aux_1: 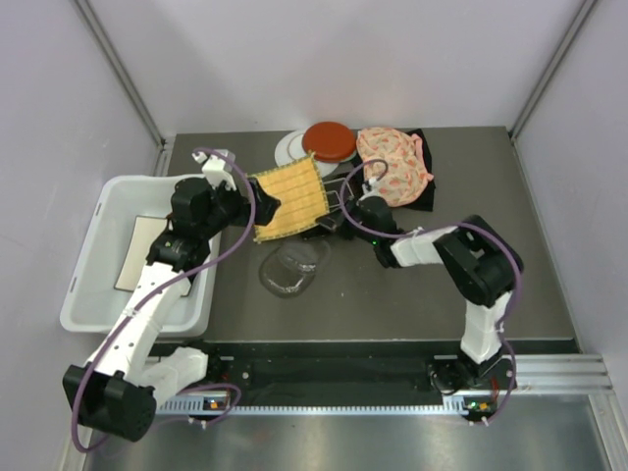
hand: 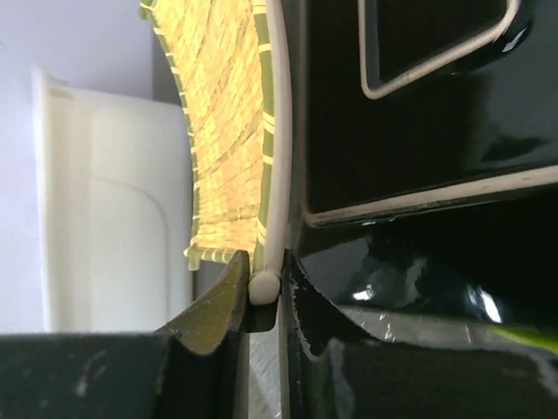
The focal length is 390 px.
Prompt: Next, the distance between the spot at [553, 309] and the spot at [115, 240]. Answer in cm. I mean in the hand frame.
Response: Approximately 34.9 centimeters

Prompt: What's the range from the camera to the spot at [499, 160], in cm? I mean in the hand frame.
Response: Approximately 10.1 centimeters

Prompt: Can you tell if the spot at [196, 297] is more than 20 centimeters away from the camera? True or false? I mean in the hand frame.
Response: True

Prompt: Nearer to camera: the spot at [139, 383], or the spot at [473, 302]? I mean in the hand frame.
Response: The spot at [139, 383]

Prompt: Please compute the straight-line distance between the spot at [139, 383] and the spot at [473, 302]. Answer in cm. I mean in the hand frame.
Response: Approximately 10.8 centimeters

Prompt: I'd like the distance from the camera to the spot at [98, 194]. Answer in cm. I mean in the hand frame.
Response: Approximately 35.2 centimeters

